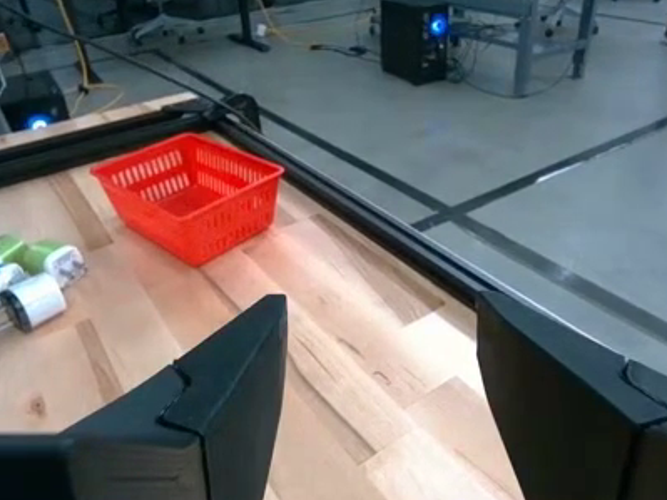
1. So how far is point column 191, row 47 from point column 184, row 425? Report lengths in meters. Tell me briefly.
About 4.93 m, straight-line.
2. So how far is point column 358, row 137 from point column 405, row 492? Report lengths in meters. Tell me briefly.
About 2.62 m, straight-line.
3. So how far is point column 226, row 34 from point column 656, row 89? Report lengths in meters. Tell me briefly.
About 3.48 m, straight-line.
